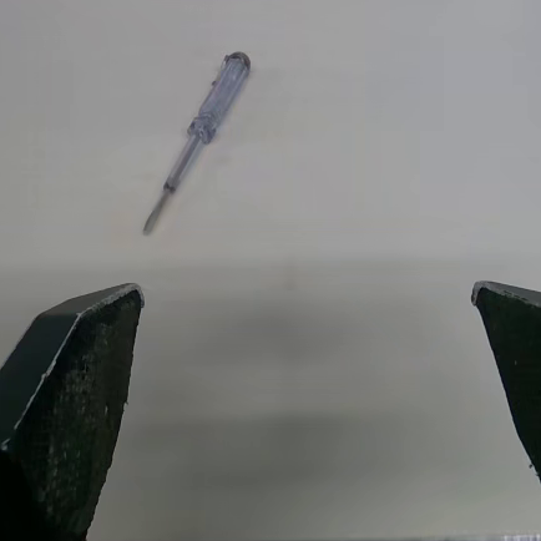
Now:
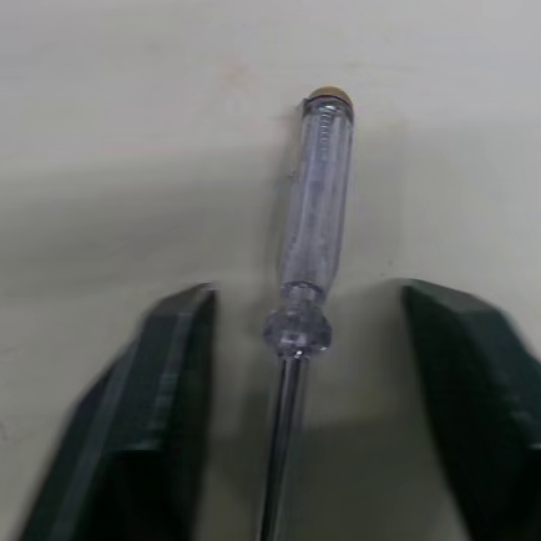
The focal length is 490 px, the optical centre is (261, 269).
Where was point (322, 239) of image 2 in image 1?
[211, 98]
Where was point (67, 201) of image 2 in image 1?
[103, 82]
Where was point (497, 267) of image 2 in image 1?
[285, 115]
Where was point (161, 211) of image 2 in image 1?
[145, 87]
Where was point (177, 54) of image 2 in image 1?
[164, 32]
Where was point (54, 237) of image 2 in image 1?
[95, 93]
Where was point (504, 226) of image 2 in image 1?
[293, 102]
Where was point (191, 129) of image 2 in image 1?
[165, 61]
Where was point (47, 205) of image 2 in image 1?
[93, 82]
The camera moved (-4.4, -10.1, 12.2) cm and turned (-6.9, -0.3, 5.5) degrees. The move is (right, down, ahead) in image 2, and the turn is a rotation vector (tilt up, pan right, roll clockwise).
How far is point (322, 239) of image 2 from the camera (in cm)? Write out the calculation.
Same point in image 1: (211, 98)
Lens distortion: small
With the camera's turn undone = (211, 98) rotated by (6.9, 0.3, -5.5) degrees = (191, 35)
Shift in y = 35 - 239 = -204 px
Pixels from centre = 35 - 269 = -234 px
Depth = (focal length × move down - pixels from centre × move ahead) / shift = (490 × (-10.1) - (-234) × 12.2) / (-204) = (-4949 - (-2854.8)) / (-204) = -2094.2 / (-204) = 10.3 cm
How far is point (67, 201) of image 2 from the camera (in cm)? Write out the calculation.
Same point in image 1: (103, 82)
Lens distortion: small
With the camera's turn undone = (103, 82) rotated by (6.9, 0.3, -5.5) degrees = (76, 28)
Shift in y = 28 - 201 = -173 px
Pixels from centre = 28 - 269 = -241 px
Depth = (focal length × move down - pixels from centre × move ahead) / shift = (490 × (-10.1) - (-241) × 12.2) / (-173) = (-4949 - (-2940.2)) / (-173) = -2008.8 / (-173) = 11.6 cm
